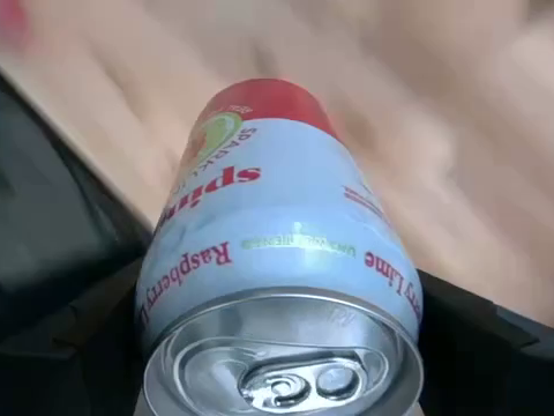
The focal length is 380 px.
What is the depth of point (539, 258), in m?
0.349
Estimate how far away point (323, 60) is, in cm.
37.3
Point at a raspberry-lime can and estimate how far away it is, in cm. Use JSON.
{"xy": [286, 247], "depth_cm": 6.9}
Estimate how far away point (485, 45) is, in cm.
32.5
